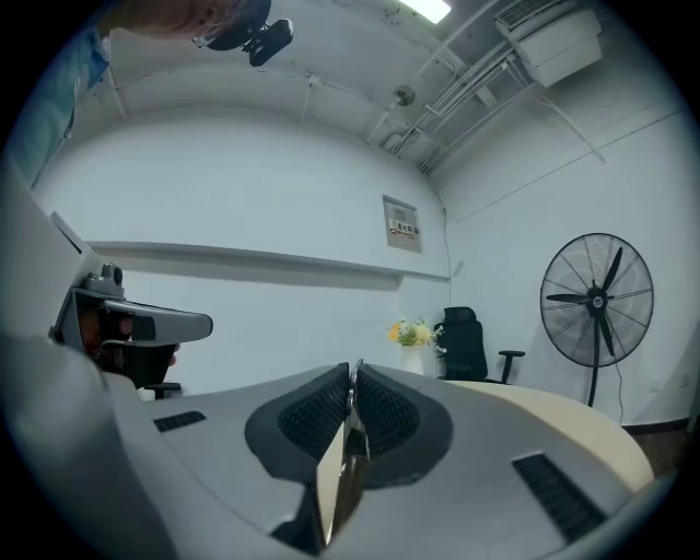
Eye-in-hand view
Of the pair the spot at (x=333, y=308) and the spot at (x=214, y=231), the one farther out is the spot at (x=333, y=308).
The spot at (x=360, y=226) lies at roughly fifty-one inches from the camera.
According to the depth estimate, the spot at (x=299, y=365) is forty inches from the camera.
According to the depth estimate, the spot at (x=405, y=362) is twenty-two inches from the camera.
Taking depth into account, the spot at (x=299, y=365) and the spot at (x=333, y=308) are nineteen inches apart.
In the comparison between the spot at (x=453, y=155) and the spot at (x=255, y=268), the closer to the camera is the spot at (x=255, y=268).
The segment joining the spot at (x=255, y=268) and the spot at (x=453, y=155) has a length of one hundred four inches.
